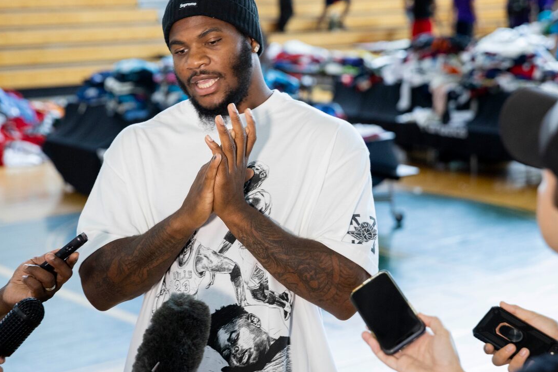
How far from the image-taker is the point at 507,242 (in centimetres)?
612

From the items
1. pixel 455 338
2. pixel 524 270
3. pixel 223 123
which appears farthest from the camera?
pixel 524 270

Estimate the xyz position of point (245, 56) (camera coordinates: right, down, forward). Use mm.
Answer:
(-85, -325, 2029)

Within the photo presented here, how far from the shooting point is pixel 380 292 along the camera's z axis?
134cm

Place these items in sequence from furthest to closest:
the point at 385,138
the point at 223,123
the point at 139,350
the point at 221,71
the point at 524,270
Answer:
the point at 385,138
the point at 524,270
the point at 221,71
the point at 223,123
the point at 139,350

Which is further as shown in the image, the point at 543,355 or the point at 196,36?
the point at 196,36

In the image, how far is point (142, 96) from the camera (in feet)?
26.0

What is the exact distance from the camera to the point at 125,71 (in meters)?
7.92

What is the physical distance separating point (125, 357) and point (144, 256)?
104 inches

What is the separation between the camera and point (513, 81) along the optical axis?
326 inches

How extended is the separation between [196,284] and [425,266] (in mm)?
3953

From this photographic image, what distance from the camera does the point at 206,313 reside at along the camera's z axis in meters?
1.39

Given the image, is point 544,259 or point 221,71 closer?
point 221,71

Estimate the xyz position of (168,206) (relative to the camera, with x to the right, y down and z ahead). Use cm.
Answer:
(-26, 5, 196)

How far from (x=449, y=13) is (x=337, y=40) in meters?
3.89

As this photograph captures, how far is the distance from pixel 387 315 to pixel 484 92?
745cm

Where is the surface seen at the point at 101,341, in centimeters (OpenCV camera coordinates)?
(-96, 84, 443)

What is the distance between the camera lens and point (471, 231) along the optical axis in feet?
21.2

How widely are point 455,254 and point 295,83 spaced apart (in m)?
2.32

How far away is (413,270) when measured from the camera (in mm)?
5533

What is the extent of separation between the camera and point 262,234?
68.9 inches

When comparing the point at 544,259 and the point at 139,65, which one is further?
the point at 139,65

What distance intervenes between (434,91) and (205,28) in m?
7.14
